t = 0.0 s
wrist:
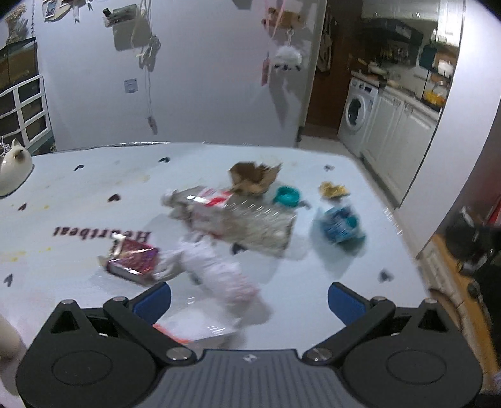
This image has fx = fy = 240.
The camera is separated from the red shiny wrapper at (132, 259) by 30.7 centimeters.
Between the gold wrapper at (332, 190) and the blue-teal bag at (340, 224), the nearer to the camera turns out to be the blue-teal bag.
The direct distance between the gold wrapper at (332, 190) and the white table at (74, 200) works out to 57.5 centimeters.
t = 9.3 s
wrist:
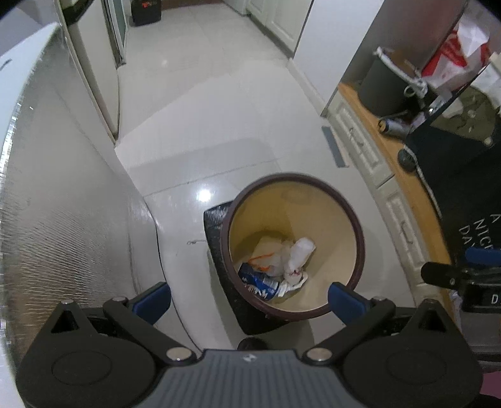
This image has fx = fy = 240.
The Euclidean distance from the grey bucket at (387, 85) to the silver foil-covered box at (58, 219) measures 108.4 centimeters.
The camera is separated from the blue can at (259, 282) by 52.8 centimeters.
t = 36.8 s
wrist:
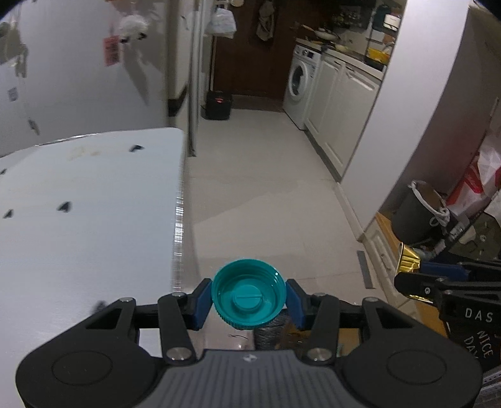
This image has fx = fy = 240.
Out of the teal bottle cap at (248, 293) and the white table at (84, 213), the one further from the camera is the white table.
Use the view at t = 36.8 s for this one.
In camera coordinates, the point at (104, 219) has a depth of 31.0 centimeters.
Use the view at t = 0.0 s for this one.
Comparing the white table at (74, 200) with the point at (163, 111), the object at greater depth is the point at (163, 111).
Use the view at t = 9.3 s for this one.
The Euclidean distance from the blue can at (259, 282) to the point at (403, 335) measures 49.2 centimeters.
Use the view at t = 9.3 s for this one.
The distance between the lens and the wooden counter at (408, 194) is 80.9 centimeters.
